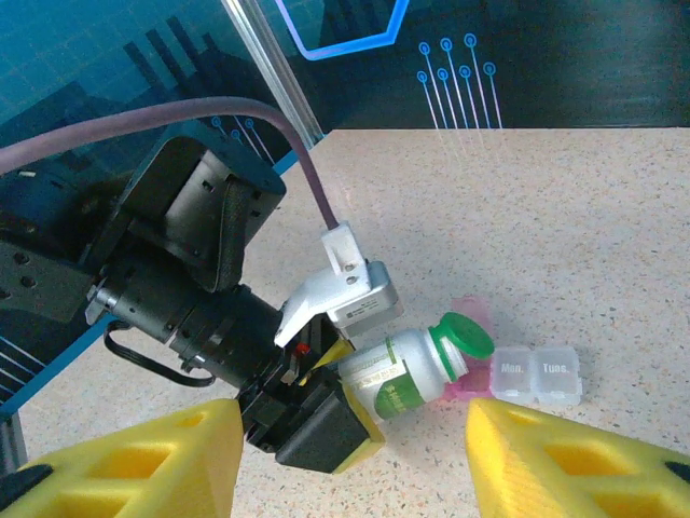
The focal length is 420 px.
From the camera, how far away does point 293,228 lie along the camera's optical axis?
0.636 metres

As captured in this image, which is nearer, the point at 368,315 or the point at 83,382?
the point at 368,315

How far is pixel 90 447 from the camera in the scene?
0.226 feet

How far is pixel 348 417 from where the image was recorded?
0.803 feet

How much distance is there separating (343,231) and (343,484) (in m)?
0.195

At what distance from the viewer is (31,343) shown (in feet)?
2.146

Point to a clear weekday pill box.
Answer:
(536, 376)

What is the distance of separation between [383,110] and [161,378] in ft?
1.765

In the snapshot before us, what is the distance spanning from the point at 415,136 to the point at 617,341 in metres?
0.463

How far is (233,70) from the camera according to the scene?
30.45 inches

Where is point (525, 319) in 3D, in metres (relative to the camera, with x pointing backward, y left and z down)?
(-0.356, -0.151, 0.048)

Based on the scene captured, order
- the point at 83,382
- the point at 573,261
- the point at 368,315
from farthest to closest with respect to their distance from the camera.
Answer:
the point at 83,382 > the point at 573,261 > the point at 368,315

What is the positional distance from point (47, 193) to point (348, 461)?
22.4 cm

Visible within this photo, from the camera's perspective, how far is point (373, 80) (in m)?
0.691

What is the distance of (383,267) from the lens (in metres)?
0.265

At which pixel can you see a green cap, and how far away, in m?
[468,336], 0.272 m

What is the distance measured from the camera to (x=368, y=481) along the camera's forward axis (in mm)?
313

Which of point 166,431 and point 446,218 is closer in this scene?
point 166,431

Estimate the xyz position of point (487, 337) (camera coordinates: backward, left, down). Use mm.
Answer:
(-285, -96, 50)
